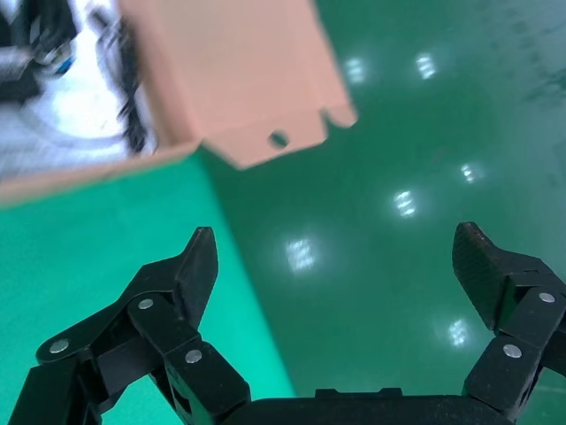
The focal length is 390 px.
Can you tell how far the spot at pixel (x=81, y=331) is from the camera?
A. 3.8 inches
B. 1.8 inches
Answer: A
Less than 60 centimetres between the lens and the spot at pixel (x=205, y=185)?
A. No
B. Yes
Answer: B
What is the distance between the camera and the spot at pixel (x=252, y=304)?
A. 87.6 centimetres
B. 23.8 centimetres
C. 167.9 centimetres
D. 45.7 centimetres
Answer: D
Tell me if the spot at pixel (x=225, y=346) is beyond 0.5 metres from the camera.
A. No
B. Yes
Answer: A
